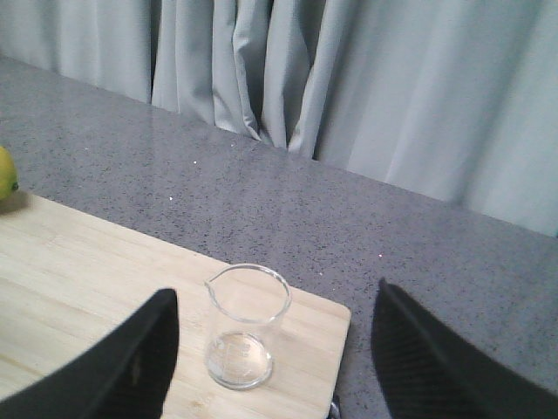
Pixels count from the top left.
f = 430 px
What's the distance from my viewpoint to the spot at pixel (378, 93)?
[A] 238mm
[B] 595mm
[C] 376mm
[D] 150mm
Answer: [B] 595mm
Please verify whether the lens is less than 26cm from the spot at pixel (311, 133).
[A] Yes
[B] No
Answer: [B] No
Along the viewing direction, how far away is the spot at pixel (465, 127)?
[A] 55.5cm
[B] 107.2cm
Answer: [A] 55.5cm
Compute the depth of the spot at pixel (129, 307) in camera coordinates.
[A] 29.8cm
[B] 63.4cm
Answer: [A] 29.8cm
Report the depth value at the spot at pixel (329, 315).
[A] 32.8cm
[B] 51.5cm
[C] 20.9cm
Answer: [A] 32.8cm
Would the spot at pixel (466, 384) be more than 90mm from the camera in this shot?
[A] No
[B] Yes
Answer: [A] No
